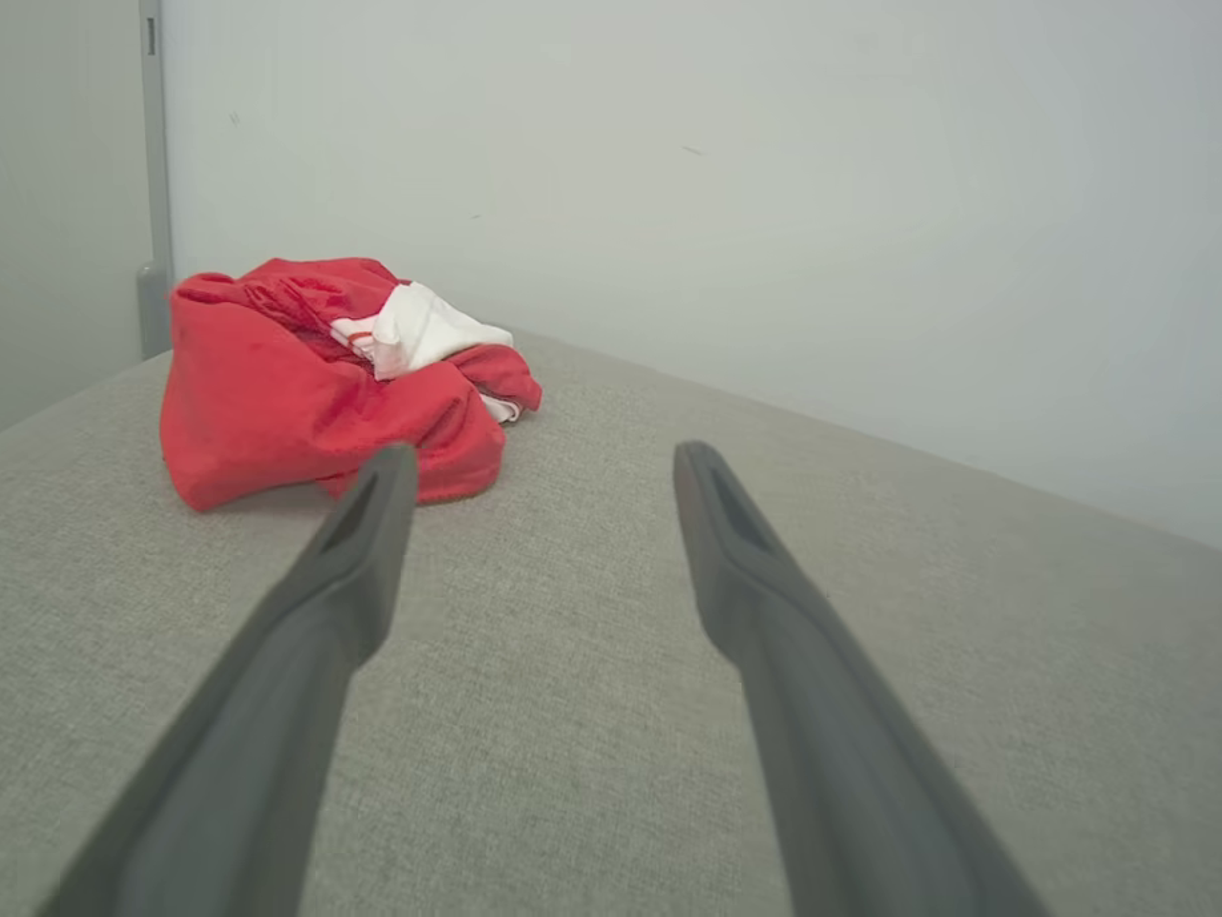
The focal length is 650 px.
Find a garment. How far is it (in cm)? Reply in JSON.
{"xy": [292, 398], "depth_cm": 27.1}
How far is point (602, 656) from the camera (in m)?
0.258
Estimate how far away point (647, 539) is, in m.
0.322
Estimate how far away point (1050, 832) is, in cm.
22.8
